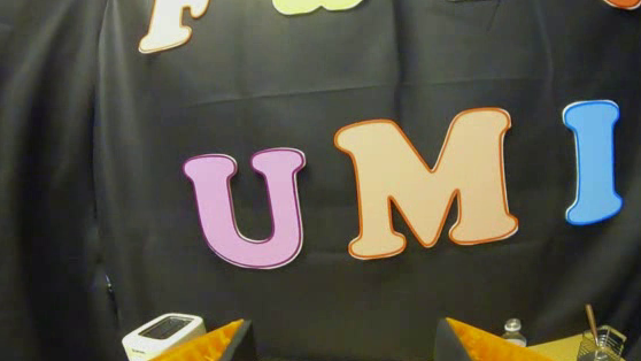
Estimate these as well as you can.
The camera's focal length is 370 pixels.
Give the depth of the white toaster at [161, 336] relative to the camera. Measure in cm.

70

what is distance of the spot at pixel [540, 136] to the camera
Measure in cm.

64

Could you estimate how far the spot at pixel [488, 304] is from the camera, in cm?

69

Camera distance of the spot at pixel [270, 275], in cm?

80

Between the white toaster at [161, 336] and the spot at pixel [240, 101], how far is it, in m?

0.62

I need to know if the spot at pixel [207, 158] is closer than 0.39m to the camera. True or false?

false

